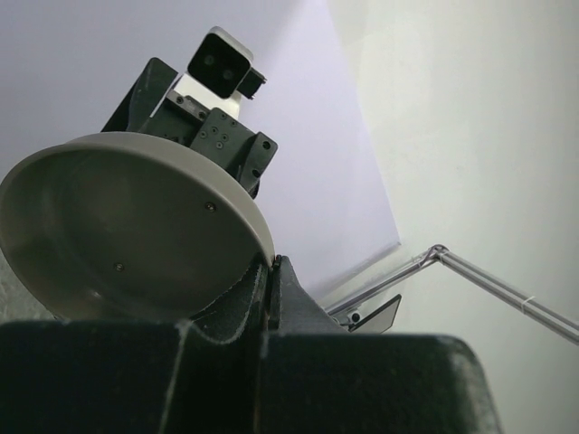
- Can you measure the surface at column 71, row 36 to the surface at column 253, row 135?
- 621 millimeters
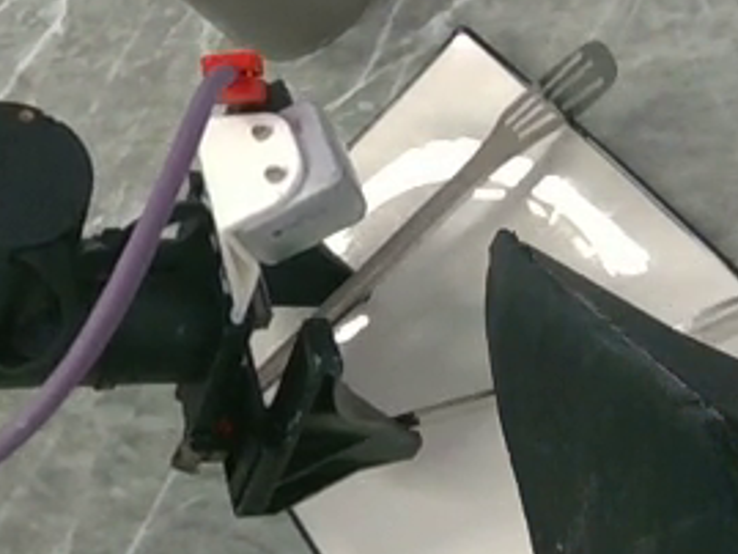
- Can you measure the surface at column 725, row 105 to the surface at column 401, row 368?
- 185 millimeters
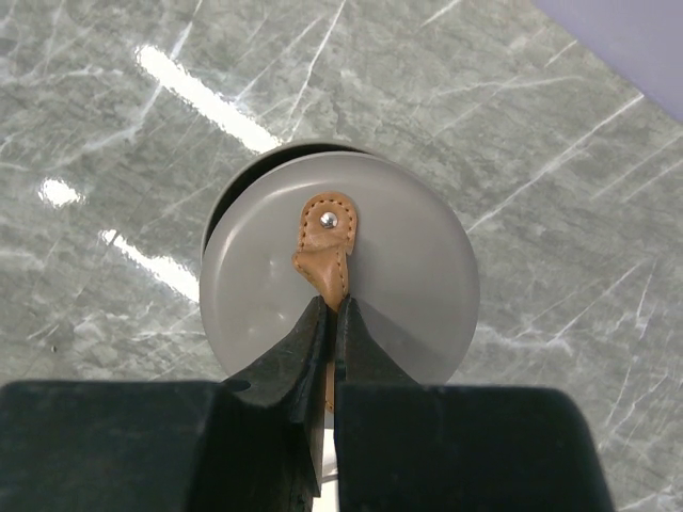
- Can you measure the surface at column 403, row 224 to the surface at column 662, row 394?
- 352 millimeters
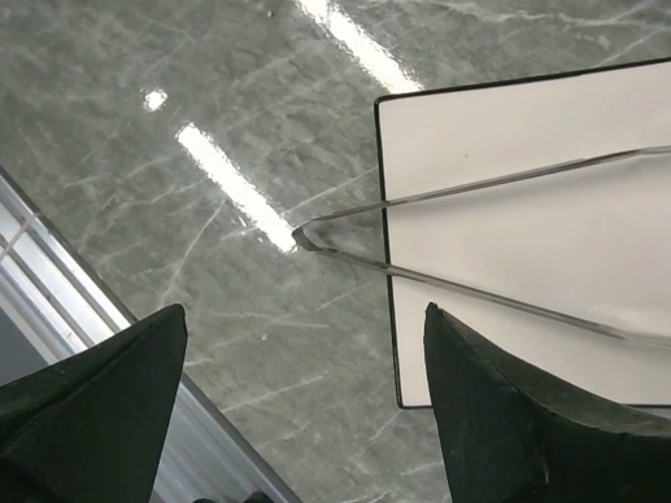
- Can you measure the surface at column 545, row 75 to the surface at column 549, row 214?
- 89 millimeters
